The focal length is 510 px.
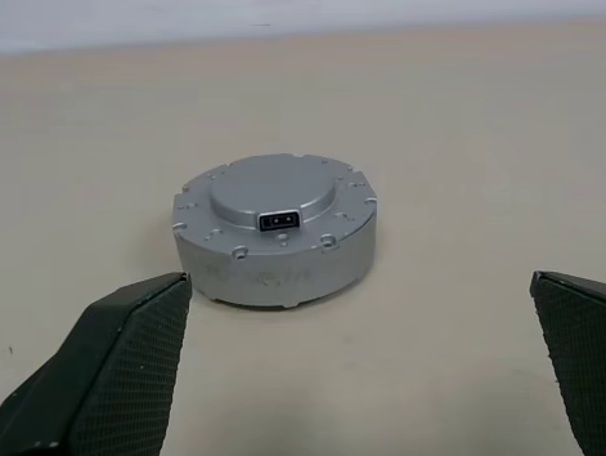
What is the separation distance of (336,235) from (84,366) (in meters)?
0.135

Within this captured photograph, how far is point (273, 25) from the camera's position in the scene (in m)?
0.566

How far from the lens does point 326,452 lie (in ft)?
0.477

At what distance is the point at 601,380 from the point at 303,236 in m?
0.128

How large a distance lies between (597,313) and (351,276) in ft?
0.424

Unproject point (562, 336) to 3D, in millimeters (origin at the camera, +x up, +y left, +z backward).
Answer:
(-19, -46, -87)

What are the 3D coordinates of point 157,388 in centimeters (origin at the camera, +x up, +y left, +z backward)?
(-2.6, 2.3, -8.1)

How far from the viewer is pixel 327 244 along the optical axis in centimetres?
19.2

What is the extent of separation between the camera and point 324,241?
19.3 centimetres

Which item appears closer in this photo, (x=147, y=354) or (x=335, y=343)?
(x=147, y=354)

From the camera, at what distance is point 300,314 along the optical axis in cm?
20.5

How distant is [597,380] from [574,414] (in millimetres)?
11

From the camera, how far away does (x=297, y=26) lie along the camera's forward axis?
0.567 meters

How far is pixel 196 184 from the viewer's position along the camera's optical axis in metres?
0.229

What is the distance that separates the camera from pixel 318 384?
0.560ft

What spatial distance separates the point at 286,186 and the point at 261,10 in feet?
1.348

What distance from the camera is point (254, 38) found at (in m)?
0.582

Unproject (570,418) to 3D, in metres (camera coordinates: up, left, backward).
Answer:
(-0.033, -0.047, -0.085)

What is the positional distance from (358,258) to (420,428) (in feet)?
0.239
